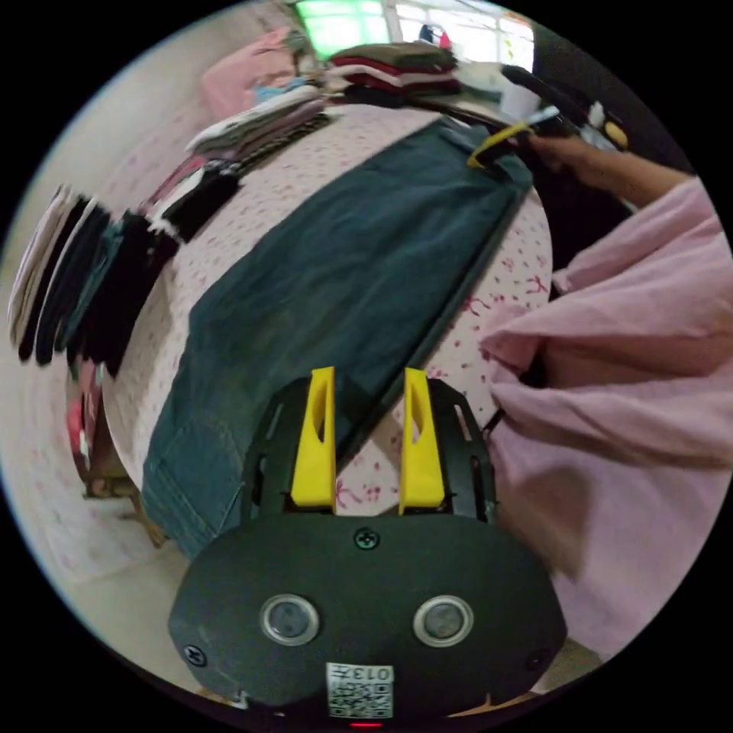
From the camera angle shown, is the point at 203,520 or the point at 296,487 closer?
the point at 296,487

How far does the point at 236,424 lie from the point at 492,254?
0.352 metres

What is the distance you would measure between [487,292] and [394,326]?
4.37 inches

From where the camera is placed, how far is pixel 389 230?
213 mm

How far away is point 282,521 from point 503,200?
37.4cm

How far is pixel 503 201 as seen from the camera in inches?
7.86

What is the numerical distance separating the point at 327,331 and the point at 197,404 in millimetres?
196

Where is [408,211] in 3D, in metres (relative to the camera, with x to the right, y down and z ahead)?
(0.047, -0.190, 0.211)

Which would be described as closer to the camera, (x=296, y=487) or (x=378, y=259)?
(x=296, y=487)

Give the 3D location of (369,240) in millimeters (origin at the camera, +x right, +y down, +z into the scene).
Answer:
(1, -148, 216)

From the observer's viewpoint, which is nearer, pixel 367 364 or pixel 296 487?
pixel 296 487

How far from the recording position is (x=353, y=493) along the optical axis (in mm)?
188

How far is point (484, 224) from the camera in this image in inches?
7.58

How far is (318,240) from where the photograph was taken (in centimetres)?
23.0

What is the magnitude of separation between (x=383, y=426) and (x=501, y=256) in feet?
0.771

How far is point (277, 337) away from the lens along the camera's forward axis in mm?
218

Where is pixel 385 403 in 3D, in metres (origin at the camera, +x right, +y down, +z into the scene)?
(0.014, 0.028, 0.189)

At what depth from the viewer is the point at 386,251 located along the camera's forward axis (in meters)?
0.209

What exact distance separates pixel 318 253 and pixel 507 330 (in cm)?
21.5

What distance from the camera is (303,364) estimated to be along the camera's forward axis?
206 mm

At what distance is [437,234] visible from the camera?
0.655 feet
